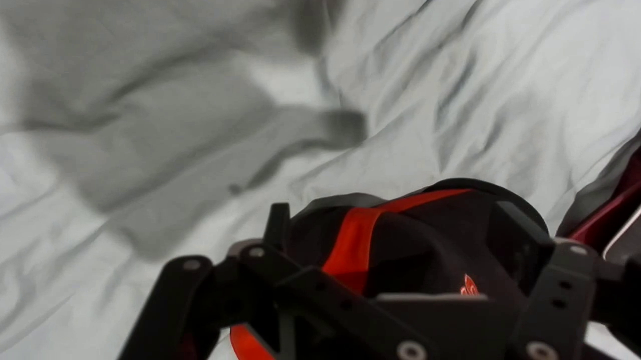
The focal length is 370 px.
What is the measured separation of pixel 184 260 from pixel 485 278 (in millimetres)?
232

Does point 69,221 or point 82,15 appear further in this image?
point 69,221

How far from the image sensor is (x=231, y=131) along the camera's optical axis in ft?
0.953

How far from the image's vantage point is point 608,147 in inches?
14.05

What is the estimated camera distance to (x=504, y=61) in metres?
0.319

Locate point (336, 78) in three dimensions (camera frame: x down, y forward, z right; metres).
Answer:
(-0.083, 0.296, 0.011)

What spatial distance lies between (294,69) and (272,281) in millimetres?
222

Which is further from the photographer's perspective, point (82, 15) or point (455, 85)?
point (455, 85)

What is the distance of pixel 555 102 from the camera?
0.337m

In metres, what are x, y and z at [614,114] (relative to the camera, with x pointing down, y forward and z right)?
(-0.063, 0.350, 0.277)

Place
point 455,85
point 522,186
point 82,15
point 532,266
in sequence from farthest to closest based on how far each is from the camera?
point 522,186, point 455,85, point 82,15, point 532,266

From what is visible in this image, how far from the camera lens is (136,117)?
0.907 ft

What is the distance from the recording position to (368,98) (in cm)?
30.4

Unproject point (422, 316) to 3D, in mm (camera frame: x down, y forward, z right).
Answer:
(33, 91, 25)

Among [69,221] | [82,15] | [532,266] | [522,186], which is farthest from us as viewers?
[522,186]

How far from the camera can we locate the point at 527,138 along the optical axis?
0.340 m

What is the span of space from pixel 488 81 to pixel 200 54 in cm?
24.1

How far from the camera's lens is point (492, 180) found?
1.133 ft

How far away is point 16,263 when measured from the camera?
0.934 ft

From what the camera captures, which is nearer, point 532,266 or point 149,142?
point 532,266

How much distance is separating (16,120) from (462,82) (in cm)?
34.7

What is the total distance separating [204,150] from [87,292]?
0.494 feet

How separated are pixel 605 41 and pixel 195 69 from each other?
36.0 centimetres
